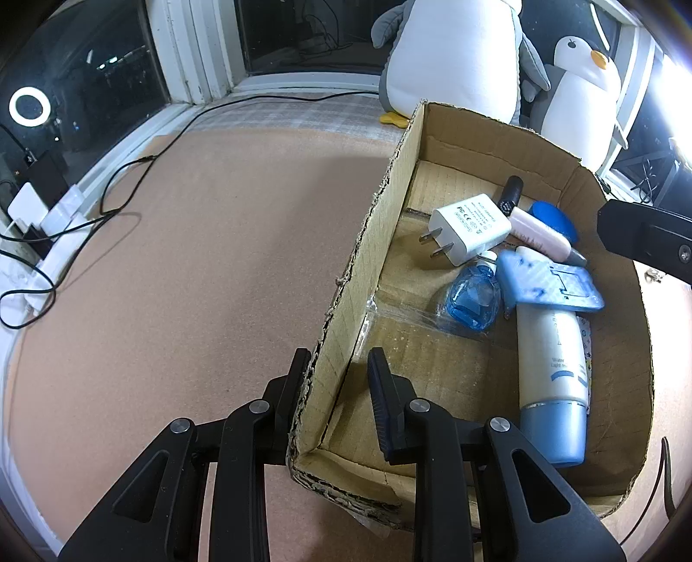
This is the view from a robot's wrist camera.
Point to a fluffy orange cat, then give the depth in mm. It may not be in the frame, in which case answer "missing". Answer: missing
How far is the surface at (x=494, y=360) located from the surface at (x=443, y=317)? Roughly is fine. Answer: about 40 millimeters
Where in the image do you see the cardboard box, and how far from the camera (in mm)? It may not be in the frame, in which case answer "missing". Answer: (x=368, y=242), 106 millimeters
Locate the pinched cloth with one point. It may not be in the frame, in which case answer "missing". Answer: missing
